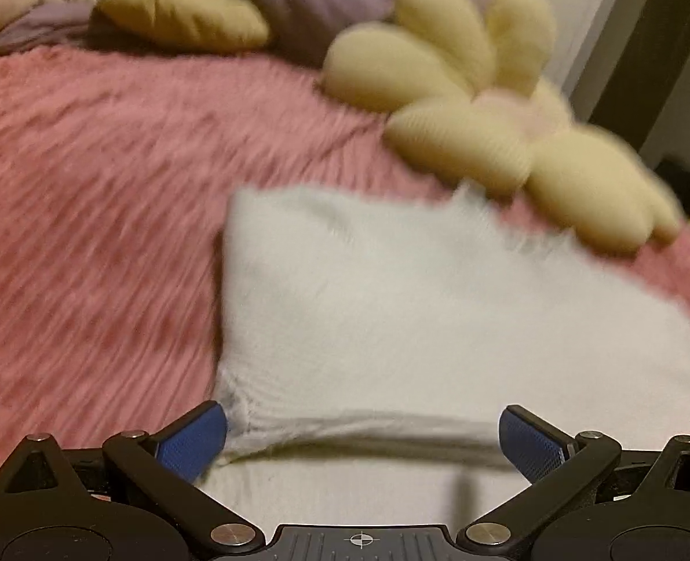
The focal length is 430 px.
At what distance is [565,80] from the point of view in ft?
5.68

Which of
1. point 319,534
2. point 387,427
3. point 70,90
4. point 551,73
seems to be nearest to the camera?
point 319,534

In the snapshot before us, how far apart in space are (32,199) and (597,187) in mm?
479

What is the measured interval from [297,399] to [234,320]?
0.154 feet

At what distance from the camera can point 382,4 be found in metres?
0.53

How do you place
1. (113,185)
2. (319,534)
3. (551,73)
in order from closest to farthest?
1. (319,534)
2. (113,185)
3. (551,73)

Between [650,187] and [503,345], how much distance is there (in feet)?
1.43

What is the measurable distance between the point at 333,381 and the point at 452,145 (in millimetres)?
269

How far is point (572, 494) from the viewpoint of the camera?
0.216ft

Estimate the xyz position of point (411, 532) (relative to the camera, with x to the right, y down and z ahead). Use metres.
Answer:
(0.010, 0.040, 0.060)

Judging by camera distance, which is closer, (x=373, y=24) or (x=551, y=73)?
(x=373, y=24)

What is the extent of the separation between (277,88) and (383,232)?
309 mm

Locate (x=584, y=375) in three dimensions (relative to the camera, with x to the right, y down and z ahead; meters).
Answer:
(0.139, 0.054, 0.221)

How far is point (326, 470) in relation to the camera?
0.462 ft

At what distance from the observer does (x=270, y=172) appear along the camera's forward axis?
0.31m

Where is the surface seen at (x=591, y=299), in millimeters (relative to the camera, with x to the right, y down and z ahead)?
(185, 13, 290)

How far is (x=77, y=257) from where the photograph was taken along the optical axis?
20.4 cm

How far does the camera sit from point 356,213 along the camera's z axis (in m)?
0.27

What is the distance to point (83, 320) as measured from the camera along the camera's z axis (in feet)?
0.58

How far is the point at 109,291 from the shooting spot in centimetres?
19.6

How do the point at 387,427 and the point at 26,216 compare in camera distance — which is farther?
the point at 26,216

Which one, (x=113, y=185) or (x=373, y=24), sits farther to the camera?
(x=373, y=24)

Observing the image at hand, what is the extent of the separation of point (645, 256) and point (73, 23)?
835 mm
